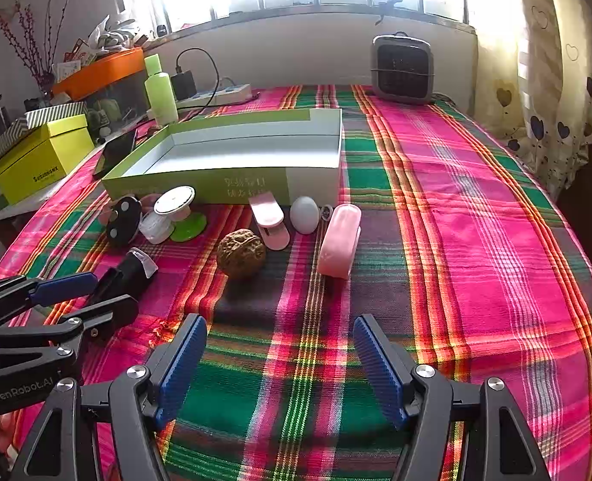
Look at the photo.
What depth would a depth sensor at the camera report for the pink case at [339, 240]?
1: 23.8 centimeters
2: 60.8 centimeters
3: 14.8 centimeters
4: 38.0 centimeters
3
Roughly how far is point [380, 65] from the walnut at [242, 253] in the actual scene?
1: 159.4 centimeters
2: 23.3 centimeters
3: 44.2 centimeters
4: 84.0 centimeters
3
Measure how far the pink case at [339, 240] and point [258, 315] are from each other.
1: 13.6 centimeters
2: 65.7 centimeters
3: 29.9 centimeters
4: 6.2 centimeters
4
